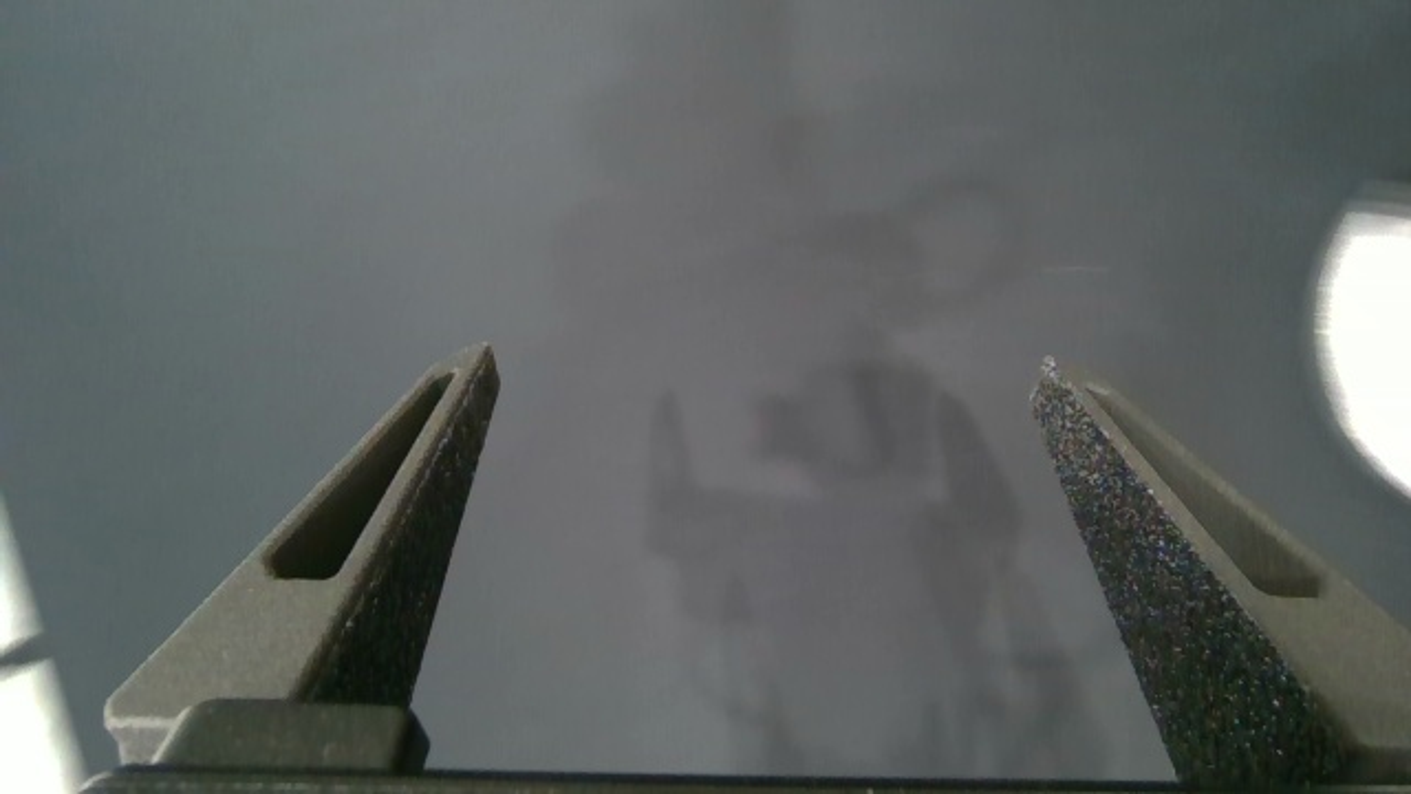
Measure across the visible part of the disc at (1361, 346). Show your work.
True span ~ 8.5 cm
Endpoints: (1361, 188), (1361, 457)
Span in pixels = 457 - 188 = 269 px
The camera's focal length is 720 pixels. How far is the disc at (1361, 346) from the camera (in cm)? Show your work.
Distance = focal length * true span / span in pixels = 720 * 8.5 / 269 = 22.8 cm
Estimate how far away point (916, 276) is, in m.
0.248
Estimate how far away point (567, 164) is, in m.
0.268
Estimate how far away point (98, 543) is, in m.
0.311
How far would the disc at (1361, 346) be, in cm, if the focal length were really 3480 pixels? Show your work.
Distance = focal length * true span / span in pixels = 3480 * 8.5 / 269 = 110.0 cm
